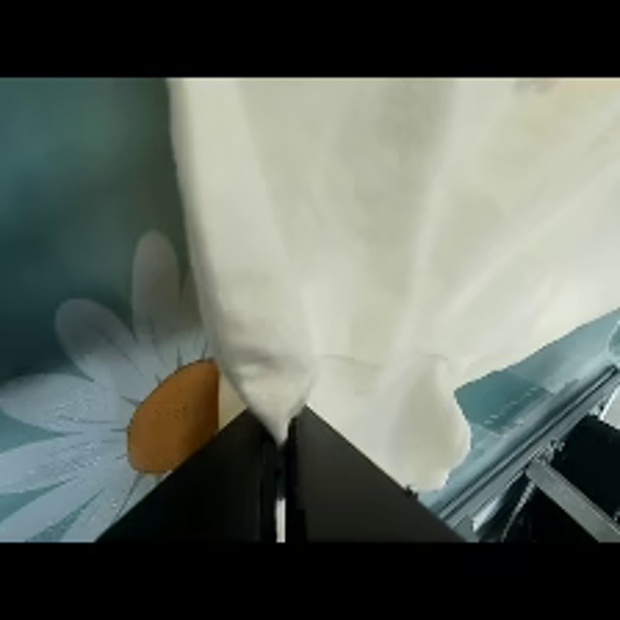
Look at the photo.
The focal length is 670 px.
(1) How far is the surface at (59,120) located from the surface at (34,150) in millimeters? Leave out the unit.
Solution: 7
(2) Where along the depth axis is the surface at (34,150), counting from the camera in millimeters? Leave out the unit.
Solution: 123
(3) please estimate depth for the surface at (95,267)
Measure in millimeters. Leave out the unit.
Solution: 146
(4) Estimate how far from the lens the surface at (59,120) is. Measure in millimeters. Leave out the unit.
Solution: 124
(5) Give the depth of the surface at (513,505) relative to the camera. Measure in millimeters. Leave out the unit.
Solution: 658
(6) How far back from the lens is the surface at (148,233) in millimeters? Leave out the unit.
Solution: 153
